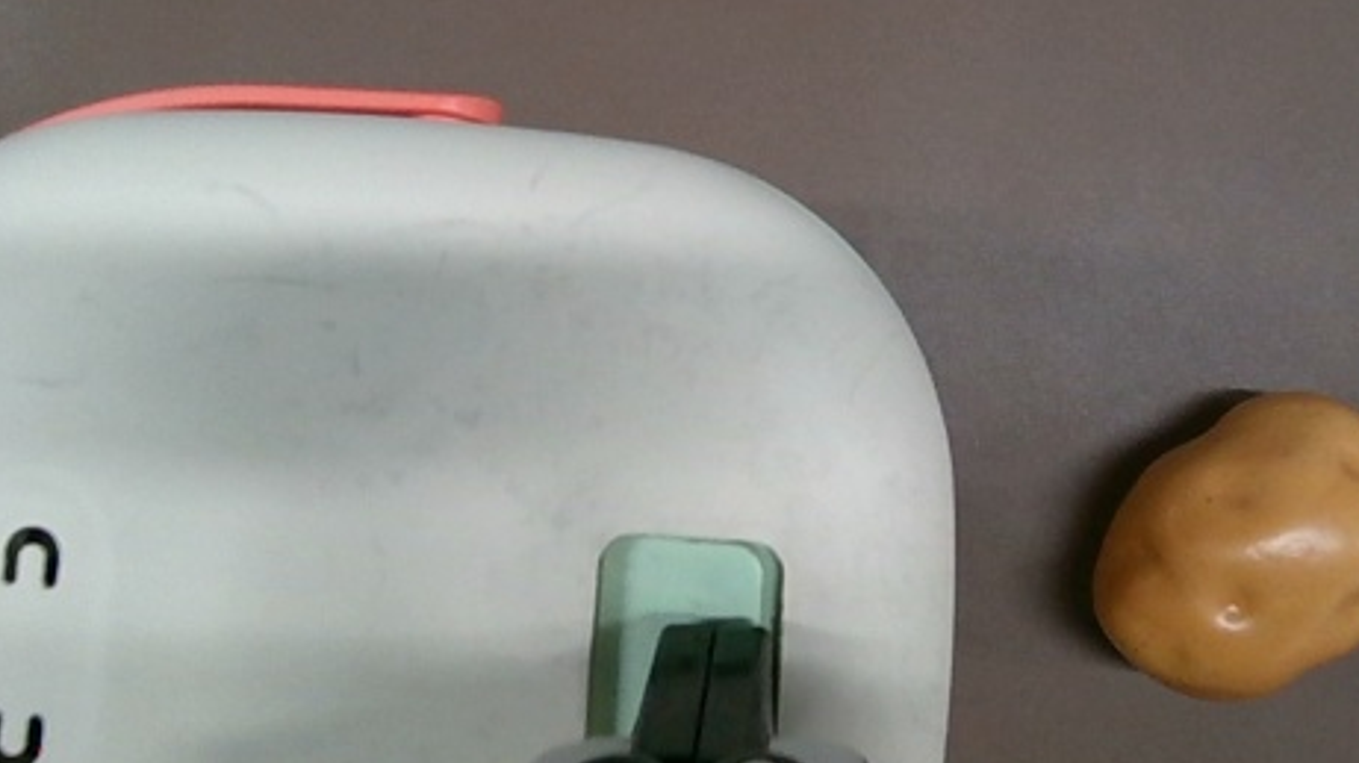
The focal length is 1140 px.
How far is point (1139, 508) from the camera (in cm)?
30.5
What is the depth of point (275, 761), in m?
0.156
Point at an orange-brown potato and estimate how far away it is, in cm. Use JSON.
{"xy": [1251, 546], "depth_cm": 28.5}
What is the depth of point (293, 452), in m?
0.159
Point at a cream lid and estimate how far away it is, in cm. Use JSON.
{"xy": [372, 452], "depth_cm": 15.9}
